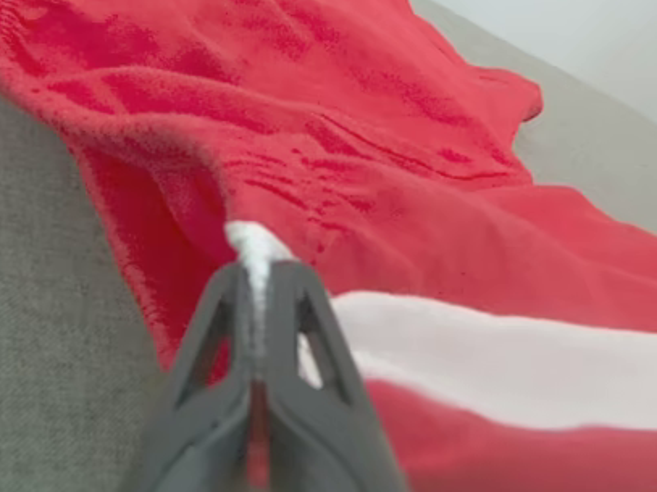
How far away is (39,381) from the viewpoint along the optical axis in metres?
0.158

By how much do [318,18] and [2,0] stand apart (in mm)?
147

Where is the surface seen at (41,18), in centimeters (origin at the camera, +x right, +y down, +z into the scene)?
(-7.3, -5.8, 19.5)

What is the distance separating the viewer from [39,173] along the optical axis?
7.46 inches

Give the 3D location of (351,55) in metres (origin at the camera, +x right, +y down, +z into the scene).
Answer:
(0.008, -0.075, 0.315)

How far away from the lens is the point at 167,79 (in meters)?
0.195

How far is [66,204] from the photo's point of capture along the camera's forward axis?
18.9 cm

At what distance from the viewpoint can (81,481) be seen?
153 mm

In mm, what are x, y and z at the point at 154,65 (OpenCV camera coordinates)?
(-49, -51, 219)

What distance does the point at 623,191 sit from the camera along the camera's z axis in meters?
0.504

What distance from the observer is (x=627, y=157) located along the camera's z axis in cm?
56.3

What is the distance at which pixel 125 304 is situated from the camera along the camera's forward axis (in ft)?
0.600

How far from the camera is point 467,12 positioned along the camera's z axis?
2.508 ft
